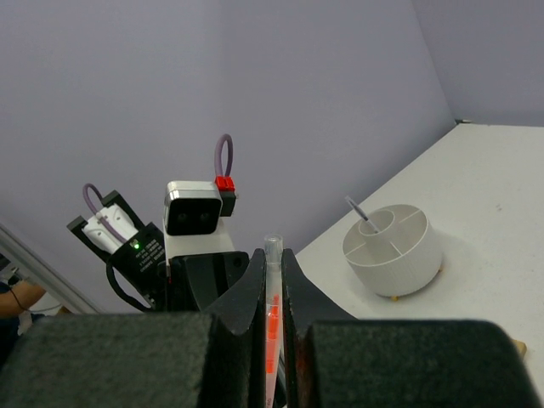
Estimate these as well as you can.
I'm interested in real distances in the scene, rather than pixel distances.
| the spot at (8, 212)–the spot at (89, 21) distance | 40.3 centimeters |
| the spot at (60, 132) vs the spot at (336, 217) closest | the spot at (60, 132) |
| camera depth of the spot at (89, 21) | 61.8 centimeters |
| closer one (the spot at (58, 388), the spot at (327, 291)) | the spot at (58, 388) |
